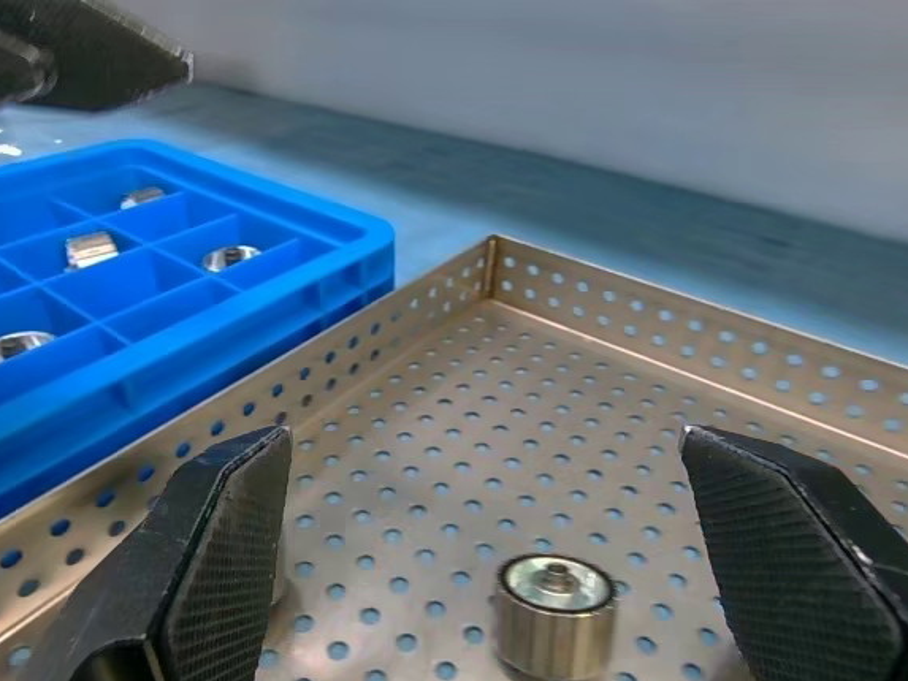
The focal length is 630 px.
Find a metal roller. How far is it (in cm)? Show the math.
Position in the image: (553, 597)
Edges: (550, 678), (557, 556)
Size in the image = √((557 − 550)² + (678 − 556)²) = 122 px
True size ≈ 3.4 cm
Distance from the camera = focal length × true size ÷ size in the image = 630 × 3.4 ÷ 122 = 17.6 cm
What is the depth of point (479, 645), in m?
0.193
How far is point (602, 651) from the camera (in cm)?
17.4
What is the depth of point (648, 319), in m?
0.313
